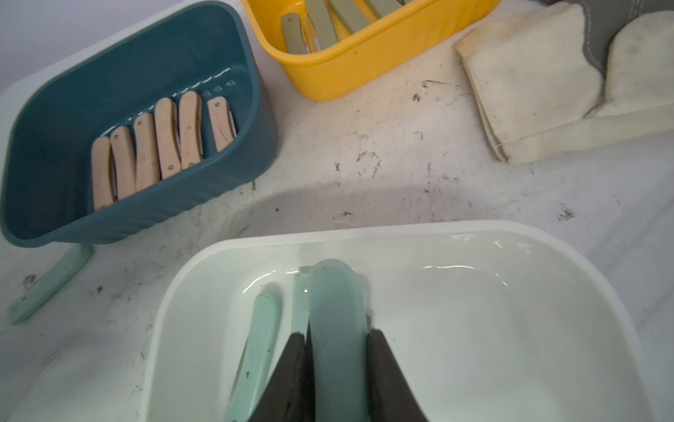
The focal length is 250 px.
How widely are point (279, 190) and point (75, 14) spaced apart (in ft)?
1.365

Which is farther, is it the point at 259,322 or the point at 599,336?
the point at 259,322

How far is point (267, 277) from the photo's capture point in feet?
0.706

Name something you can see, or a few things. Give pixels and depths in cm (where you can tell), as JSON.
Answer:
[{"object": "white storage box", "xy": [367, 234], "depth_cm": 14.1}, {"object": "mint green fruit knife", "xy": [336, 295]}, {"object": "blue box", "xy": [139, 40], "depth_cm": 24.5}, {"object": "yellow box", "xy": [367, 63], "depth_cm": 21.5}]

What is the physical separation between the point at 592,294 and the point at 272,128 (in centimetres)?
23.1

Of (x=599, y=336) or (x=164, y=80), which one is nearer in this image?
(x=599, y=336)

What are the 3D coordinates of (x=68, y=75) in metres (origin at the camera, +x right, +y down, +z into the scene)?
(-0.275, -0.130, 0.246)

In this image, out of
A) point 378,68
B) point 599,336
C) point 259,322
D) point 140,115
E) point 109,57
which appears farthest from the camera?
point 140,115

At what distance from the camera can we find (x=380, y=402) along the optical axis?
0.067m

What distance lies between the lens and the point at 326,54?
0.603 feet

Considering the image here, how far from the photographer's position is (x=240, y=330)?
209 mm

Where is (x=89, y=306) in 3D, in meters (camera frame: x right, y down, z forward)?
(-0.244, 0.088, 0.241)

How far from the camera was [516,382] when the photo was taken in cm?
16.2

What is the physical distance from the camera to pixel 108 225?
0.203 m

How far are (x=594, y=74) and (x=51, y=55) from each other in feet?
2.209

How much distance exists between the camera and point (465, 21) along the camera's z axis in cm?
22.6

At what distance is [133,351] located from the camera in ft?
0.722

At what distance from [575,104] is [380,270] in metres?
0.185
